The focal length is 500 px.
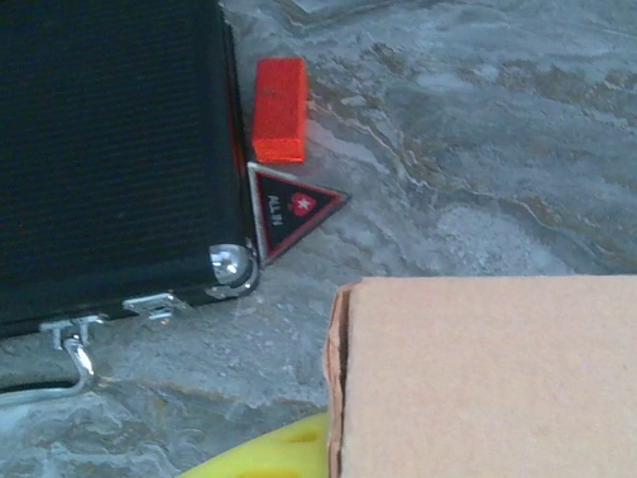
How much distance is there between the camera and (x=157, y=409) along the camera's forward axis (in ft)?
0.93

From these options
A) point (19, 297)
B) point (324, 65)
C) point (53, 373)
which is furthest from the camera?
point (324, 65)

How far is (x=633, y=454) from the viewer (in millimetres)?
49

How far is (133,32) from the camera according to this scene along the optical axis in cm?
28.8

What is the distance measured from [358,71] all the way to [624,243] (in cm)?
20.6

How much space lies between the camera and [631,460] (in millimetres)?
49

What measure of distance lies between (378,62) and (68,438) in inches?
12.05

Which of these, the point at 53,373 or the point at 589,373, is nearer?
the point at 589,373

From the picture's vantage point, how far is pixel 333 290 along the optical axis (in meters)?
0.30

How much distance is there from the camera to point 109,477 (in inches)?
10.73

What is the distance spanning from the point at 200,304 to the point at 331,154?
0.13m

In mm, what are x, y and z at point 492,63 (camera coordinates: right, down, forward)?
(120, -121, 340)

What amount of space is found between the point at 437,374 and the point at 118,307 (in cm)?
23.5

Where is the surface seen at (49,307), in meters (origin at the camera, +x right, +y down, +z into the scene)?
(-0.131, 0.034, 0.246)

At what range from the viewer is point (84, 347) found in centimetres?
27.1

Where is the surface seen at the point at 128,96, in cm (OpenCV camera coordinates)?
(-10.2, -7.7, 27.4)

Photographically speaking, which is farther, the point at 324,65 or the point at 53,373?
the point at 324,65

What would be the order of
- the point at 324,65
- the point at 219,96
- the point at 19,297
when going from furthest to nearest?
the point at 324,65 > the point at 219,96 > the point at 19,297

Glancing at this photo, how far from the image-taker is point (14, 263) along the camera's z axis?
24.7 centimetres

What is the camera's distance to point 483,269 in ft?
0.96

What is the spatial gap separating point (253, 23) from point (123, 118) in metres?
0.15

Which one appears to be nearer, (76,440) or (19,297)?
(19,297)
